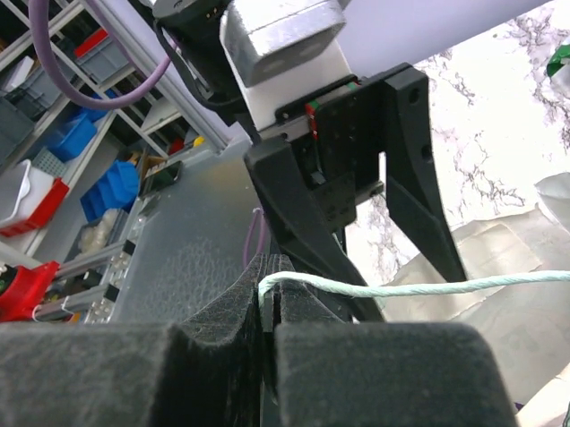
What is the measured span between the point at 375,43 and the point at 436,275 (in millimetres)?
593

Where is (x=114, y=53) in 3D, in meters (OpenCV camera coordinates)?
(-1.012, -0.950, 2.079)

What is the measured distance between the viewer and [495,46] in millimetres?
590

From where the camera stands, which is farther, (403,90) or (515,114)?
(515,114)

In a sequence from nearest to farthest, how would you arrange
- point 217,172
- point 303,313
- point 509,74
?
1. point 303,313
2. point 509,74
3. point 217,172

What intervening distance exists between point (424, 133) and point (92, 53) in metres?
2.41

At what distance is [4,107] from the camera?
184.7 cm

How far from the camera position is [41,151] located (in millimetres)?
2053

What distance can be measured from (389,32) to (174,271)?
618mm

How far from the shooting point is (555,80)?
484 millimetres

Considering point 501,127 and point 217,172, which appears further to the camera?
point 217,172

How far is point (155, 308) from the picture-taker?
645 mm

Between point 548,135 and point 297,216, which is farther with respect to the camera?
point 548,135

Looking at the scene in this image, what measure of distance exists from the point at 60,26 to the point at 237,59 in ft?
7.94

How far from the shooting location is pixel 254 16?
0.14m

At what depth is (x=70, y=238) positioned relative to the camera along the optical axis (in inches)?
90.84

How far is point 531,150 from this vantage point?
43.9cm

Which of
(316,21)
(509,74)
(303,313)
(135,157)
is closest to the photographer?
(303,313)

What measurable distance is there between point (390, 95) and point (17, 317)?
3.180ft

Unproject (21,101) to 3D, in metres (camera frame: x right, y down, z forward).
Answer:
(-1.494, -0.636, 1.989)

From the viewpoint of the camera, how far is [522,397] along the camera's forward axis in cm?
30.2

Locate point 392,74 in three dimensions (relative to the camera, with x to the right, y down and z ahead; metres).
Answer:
(0.054, -0.071, 0.179)

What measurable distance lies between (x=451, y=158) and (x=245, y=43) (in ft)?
1.43
